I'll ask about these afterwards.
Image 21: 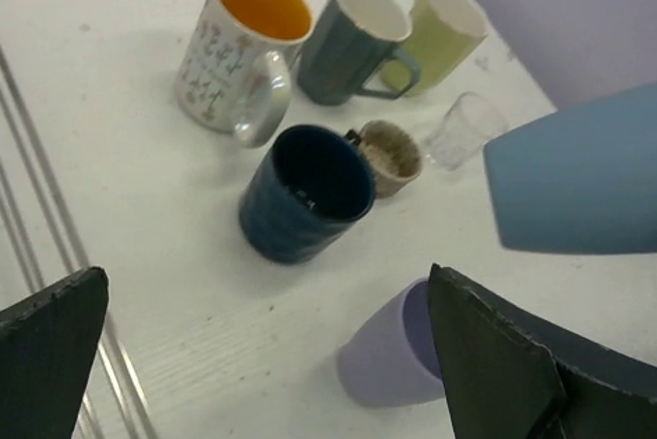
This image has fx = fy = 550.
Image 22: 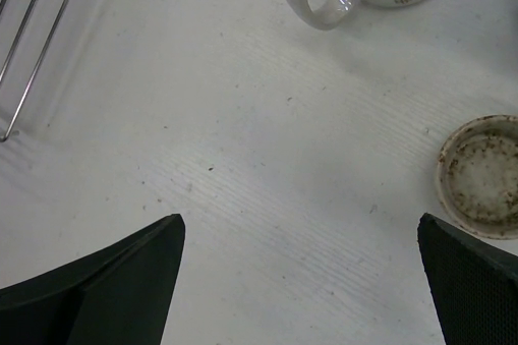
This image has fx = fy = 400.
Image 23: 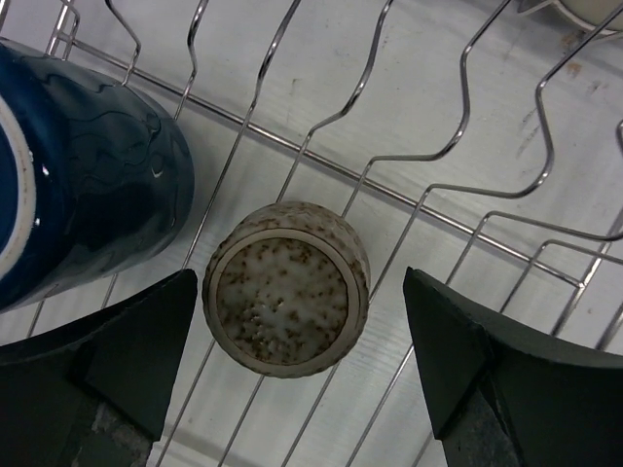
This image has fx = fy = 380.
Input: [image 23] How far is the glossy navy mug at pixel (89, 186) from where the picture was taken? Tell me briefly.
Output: I'd say 10.8 centimeters.
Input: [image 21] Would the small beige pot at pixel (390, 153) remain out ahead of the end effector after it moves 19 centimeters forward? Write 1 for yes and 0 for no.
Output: 1
